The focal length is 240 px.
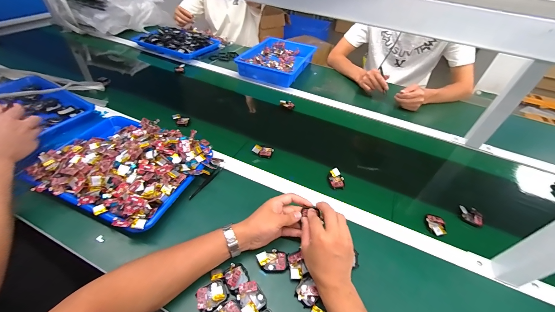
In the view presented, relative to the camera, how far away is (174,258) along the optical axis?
0.366 metres

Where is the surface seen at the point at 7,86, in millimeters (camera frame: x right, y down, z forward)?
(-800, -208, 708)

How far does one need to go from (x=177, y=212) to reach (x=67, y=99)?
22.46 inches

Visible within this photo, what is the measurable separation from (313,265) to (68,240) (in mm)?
438

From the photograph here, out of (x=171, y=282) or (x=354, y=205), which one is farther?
(x=354, y=205)

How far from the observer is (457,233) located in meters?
0.504

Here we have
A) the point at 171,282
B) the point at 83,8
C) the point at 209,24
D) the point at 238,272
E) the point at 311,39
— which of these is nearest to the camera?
the point at 171,282

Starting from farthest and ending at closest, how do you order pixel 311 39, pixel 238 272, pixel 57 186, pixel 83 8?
pixel 311 39 → pixel 83 8 → pixel 57 186 → pixel 238 272

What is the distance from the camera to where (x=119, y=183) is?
18.31 inches

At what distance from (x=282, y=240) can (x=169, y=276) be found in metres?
0.200

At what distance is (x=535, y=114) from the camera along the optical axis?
191.7 cm

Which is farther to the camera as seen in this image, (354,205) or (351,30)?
(351,30)

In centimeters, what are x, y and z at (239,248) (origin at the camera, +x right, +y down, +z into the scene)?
(-6.6, 16.0, 41.3)

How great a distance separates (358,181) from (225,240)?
1.196ft

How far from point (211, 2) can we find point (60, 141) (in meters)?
0.953

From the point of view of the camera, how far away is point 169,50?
3.287 feet

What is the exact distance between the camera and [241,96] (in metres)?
1.523

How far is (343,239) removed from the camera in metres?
0.383

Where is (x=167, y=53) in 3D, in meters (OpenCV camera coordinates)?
(-0.467, -0.437, 1.017)

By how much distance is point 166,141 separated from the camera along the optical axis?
534 mm

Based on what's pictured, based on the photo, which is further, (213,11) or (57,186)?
(213,11)

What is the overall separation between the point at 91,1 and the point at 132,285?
47.96 inches

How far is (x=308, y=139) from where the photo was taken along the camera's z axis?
4.747 ft
